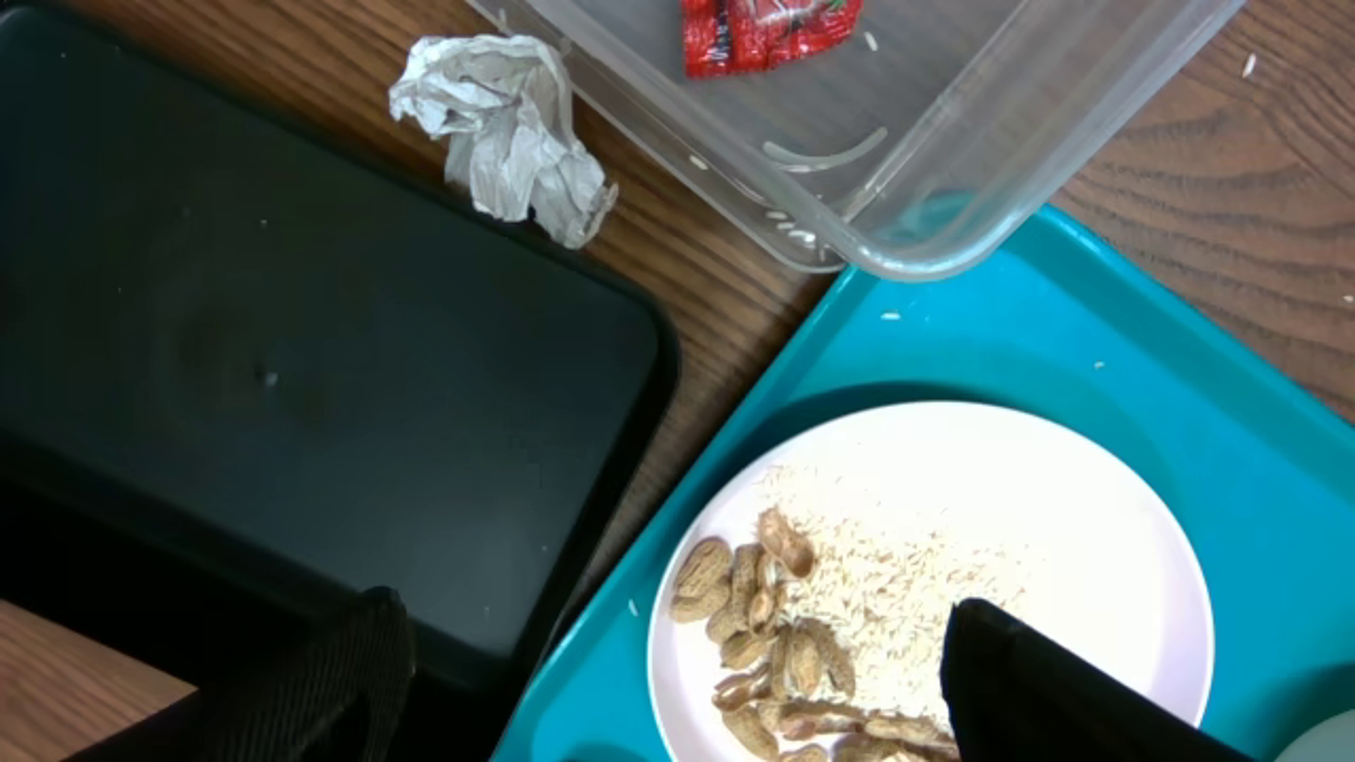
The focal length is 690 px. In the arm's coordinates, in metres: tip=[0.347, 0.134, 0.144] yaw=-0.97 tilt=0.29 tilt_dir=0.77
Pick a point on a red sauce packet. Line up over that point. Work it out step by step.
Red sauce packet: at (746, 34)
Where the gripper would land: (698, 406)
Offset right in the image ≈ 0.013 m
Offset up in the image ≈ 0.114 m
Image right, in the arm's axes = (cos(yaw), sin(yaw)) = (cos(-0.97), sin(-0.97)) = (0.565, -0.825)
Image up, in the arm's axes = (-sin(yaw), cos(yaw)) = (0.825, 0.565)
Move = offset right * image right + offset up * image up = 0.013 * (0.565, -0.825) + 0.114 * (0.825, 0.565) = (0.101, 0.054) m
Goal = tip + move = (0.347, 0.134) + (0.101, 0.054) = (0.448, 0.188) m
Length of the move = sqrt(0.101^2 + 0.054^2) = 0.115 m
Lined up already (within 0.02 m)? 0.115 >= 0.02, so no
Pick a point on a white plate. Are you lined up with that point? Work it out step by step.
White plate: at (985, 458)
Where the gripper would land: (698, 406)
Offset right in the image ≈ 0.096 m
Offset up in the image ≈ -0.014 m
Image right, in the arm's axes = (cos(yaw), sin(yaw)) = (cos(-0.97), sin(-0.97)) = (0.565, -0.825)
Image up, in the arm's axes = (-sin(yaw), cos(yaw)) = (0.825, 0.565)
Move = offset right * image right + offset up * image up = 0.096 * (0.565, -0.825) + (-0.014) * (0.825, 0.565) = (0.043, -0.087) m
Goal = tip + move = (0.347, 0.134) + (0.043, -0.087) = (0.390, 0.047) m
Length of the move = sqrt(0.043^2 + (-0.087)^2) = 0.097 m
Lined up (within 0.02 m)? 0.097 >= 0.02, so no
